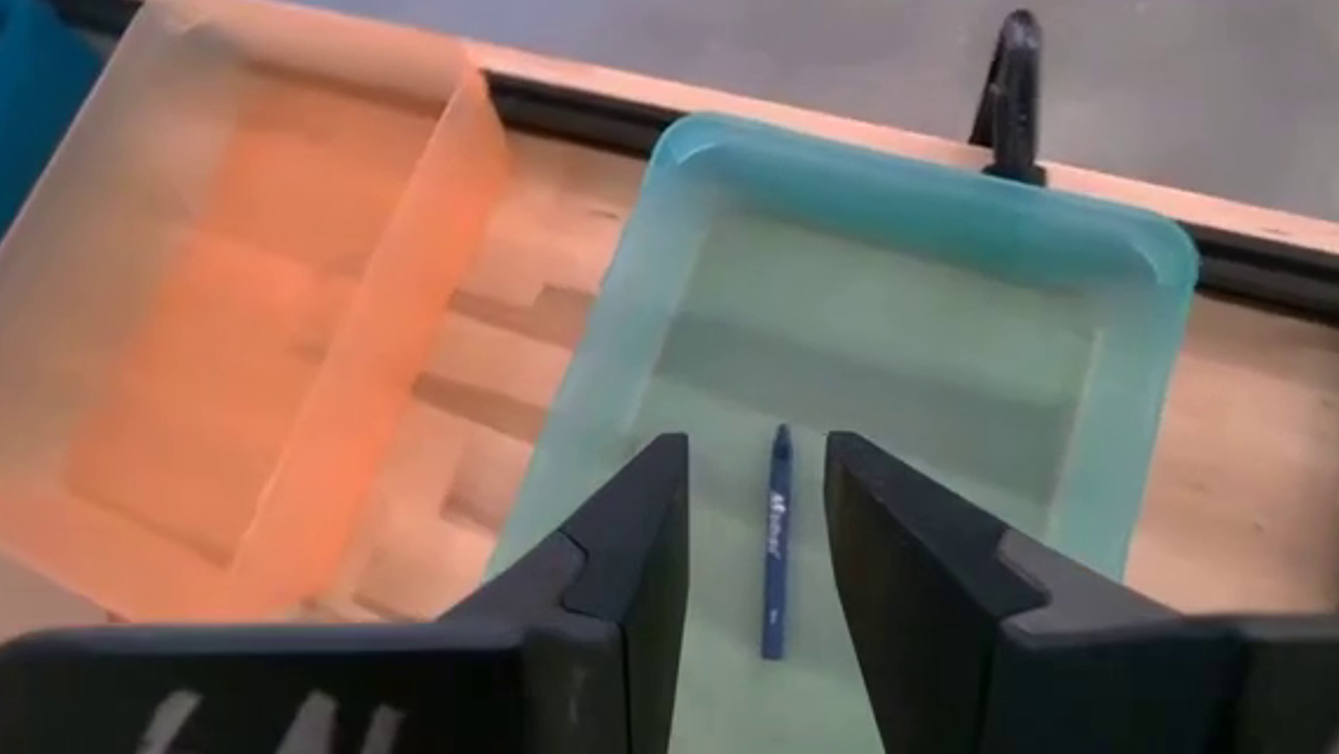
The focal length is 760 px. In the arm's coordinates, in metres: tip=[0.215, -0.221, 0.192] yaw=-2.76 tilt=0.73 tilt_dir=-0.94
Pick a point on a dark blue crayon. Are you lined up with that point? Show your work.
Dark blue crayon: at (776, 544)
Where the gripper would land if lowered vertically: (836, 549)
Offset right in the image ≈ -0.023 m
Offset up in the image ≈ 0.002 m
Image right, in the arm's axes = (cos(yaw), sin(yaw)) = (cos(-2.76), sin(-2.76)) = (-0.928, -0.372)
Image up, in the arm's axes = (-sin(yaw), cos(yaw)) = (0.372, -0.928)
Move = offset right × image right + offset up × image up = -0.023 × (-0.928, -0.372) + 0.002 × (0.372, -0.928) = (0.022, 0.007) m
New position = tip + move = (0.215, -0.221) + (0.022, 0.007) = (0.237, -0.214) m
Distance to move = √(0.022² + 0.007²) = 0.023 m
Lined up (within 0.02 m)? 0.023 ≥ 0.02, so no
